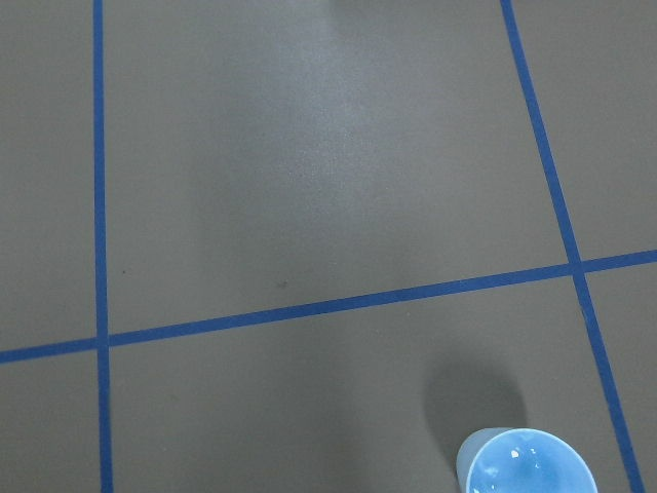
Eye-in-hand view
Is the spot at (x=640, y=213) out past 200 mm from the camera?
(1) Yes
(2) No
1
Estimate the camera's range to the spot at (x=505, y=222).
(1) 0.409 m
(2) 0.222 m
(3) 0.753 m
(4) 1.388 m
1
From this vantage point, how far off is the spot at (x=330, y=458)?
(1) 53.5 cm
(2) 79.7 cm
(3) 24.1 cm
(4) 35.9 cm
4
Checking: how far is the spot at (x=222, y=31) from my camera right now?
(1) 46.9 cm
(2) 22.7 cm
1
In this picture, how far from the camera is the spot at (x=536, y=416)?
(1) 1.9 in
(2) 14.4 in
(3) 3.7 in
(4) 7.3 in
2
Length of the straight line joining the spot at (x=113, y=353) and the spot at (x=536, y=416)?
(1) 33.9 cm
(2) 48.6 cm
1
